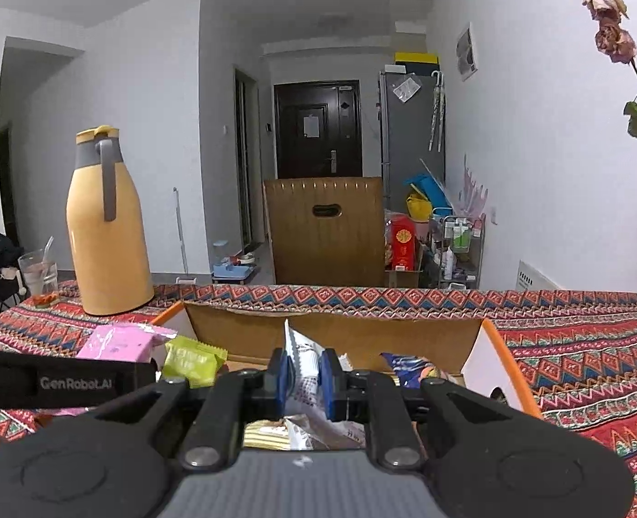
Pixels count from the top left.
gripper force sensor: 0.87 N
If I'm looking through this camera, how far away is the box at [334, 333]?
The box at [334, 333] sits about 0.33 m away.
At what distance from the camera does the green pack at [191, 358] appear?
Close to 0.26 m.
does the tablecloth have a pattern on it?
yes, it's patterned
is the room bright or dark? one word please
bright
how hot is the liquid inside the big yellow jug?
can't tell, a photo doesn't show temperature.
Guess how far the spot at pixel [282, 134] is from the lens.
Estimated at 4.58 m.
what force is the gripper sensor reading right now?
the gripper force sensor reads 0.87 N.
